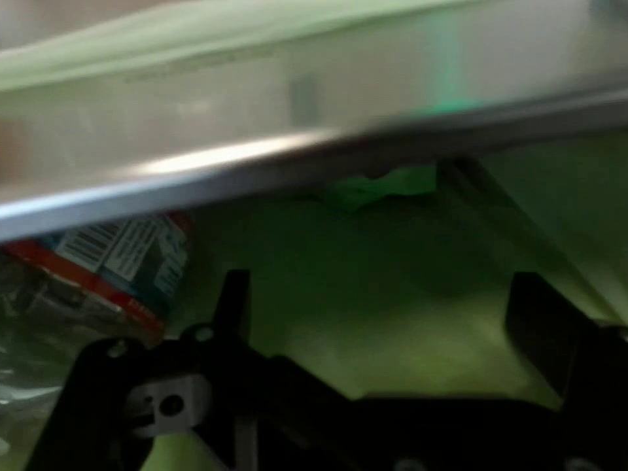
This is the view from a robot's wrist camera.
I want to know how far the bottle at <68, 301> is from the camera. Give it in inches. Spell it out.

six inches

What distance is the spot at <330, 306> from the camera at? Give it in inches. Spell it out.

seven inches

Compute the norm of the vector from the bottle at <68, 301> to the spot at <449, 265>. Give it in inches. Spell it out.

five inches

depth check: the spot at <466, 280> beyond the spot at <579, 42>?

yes

